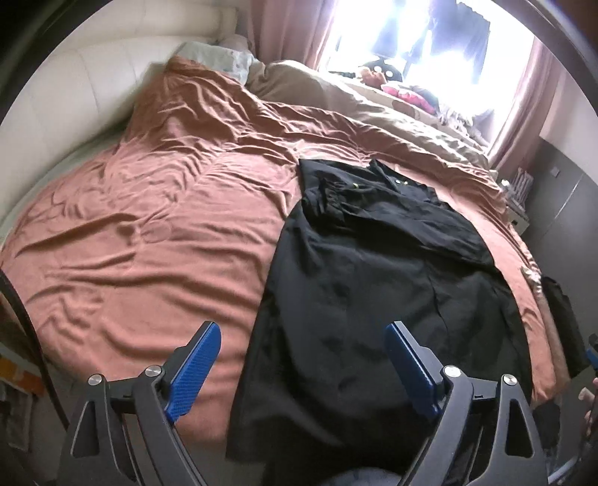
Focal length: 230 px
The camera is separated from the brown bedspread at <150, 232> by 30.3 centimeters.
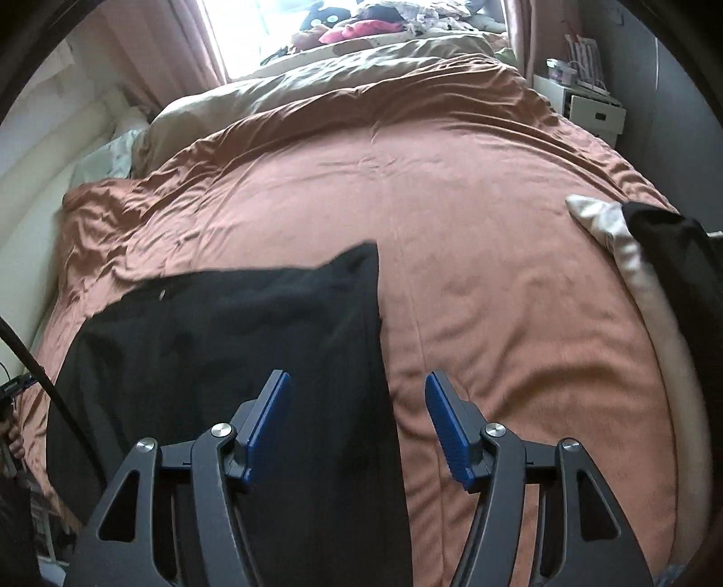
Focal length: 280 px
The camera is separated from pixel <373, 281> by 27.3 centimeters.
